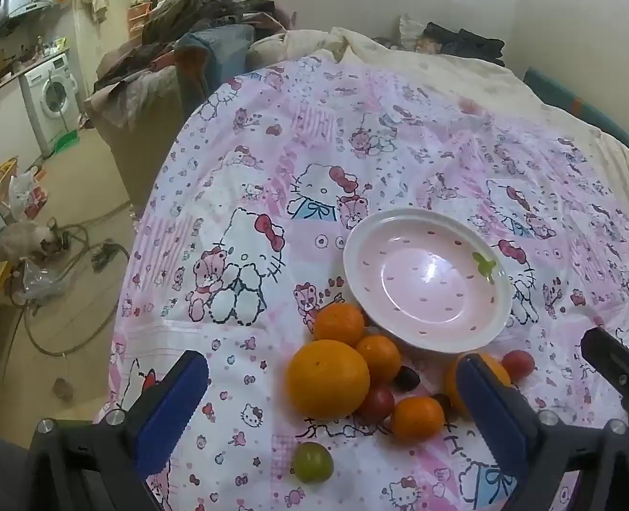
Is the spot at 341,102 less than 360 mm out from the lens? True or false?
false
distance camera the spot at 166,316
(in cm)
25.5
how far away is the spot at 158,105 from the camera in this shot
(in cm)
59.9
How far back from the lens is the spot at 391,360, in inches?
8.8
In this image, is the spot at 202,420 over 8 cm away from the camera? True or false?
true
